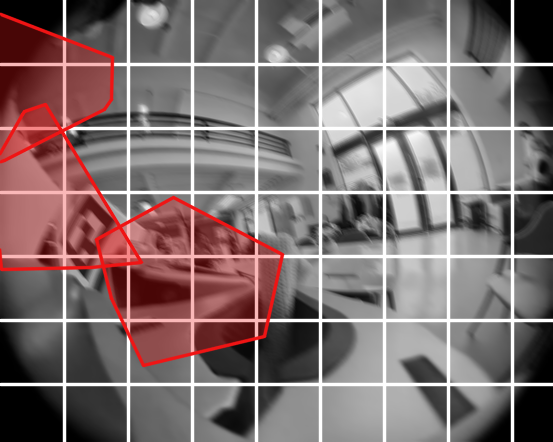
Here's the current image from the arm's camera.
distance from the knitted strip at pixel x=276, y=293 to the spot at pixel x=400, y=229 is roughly 3.81m
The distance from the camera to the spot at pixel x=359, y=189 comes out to 2.69m.
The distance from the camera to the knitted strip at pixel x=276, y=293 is 0.07m.
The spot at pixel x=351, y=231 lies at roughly 1.20m from the camera.
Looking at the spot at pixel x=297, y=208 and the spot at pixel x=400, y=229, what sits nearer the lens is the spot at pixel x=400, y=229.
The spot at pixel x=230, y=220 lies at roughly 5.61m from the camera.
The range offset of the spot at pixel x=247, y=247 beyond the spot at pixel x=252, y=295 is 5.23m.
